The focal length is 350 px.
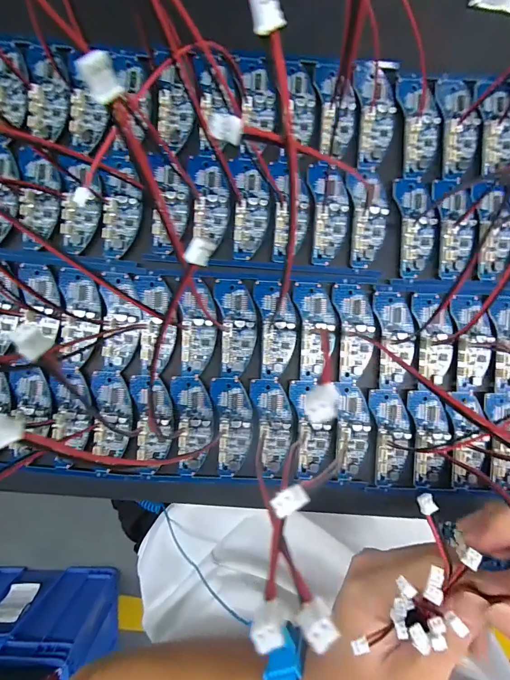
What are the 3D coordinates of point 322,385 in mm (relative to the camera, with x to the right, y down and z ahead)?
(45, 30, 233)

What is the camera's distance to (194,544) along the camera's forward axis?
1.224 ft

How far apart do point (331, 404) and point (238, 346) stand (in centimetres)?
7.3

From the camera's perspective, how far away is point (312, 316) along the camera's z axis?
0.758 feet

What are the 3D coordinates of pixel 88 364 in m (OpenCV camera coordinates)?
(-0.108, 0.016, 0.228)

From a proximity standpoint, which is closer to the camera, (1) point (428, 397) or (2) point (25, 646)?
(1) point (428, 397)

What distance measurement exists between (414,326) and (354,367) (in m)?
0.05

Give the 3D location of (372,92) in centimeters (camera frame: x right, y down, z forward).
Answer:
(7.6, -16.1, 22.7)

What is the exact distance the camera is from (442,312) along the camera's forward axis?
9.23 inches

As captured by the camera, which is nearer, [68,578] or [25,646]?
[25,646]

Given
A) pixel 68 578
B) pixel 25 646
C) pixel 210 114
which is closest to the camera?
pixel 210 114

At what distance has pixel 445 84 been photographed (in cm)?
23.1

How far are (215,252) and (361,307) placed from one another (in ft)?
0.34

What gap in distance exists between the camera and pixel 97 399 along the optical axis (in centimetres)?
22.7

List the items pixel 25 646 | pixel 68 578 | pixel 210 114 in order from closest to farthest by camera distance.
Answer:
pixel 210 114 < pixel 25 646 < pixel 68 578

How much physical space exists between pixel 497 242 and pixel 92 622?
1.12 metres

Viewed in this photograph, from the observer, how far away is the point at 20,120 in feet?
0.72

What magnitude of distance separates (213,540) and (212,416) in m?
0.22

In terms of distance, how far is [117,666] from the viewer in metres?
0.27

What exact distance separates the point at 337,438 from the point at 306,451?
23 mm

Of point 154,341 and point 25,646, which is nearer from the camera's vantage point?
point 154,341

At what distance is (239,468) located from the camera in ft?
0.76

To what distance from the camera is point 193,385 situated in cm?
23.0
